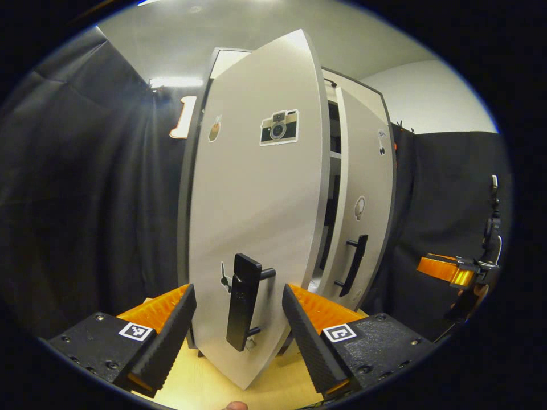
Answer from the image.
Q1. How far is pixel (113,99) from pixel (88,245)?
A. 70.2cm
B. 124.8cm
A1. A.

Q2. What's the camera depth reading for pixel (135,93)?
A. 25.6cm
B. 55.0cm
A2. B.

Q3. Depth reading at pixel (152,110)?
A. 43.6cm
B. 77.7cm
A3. B.

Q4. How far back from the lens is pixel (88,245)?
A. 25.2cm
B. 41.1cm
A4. B.

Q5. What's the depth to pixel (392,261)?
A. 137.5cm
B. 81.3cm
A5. B.

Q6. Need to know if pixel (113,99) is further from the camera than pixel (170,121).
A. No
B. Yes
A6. A.

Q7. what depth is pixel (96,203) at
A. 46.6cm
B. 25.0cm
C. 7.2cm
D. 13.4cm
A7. A.

